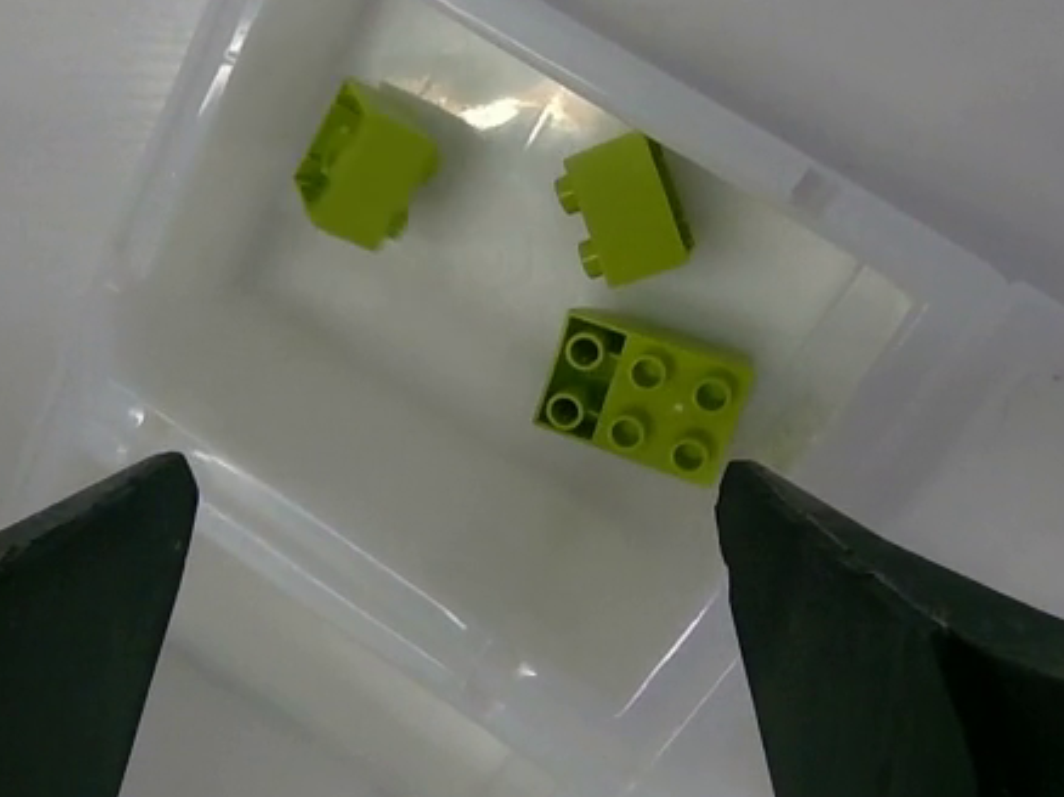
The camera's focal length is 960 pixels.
Suppose the picture is drawn on a screen starting at its bottom row. Which shows up first, the small lime green brick at pixel (615, 183) or the lime green lego at pixel (647, 392)? The lime green lego
If your eyes travel down the frame, which of the small lime green brick at pixel (615, 183) or the lime green lego at pixel (647, 392) is the final one they meet? The lime green lego
